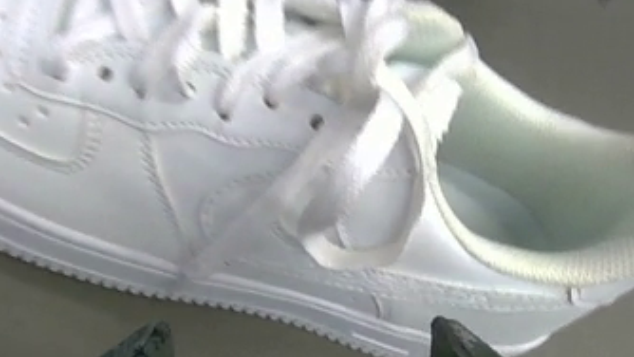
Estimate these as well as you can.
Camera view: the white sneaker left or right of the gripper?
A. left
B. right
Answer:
A
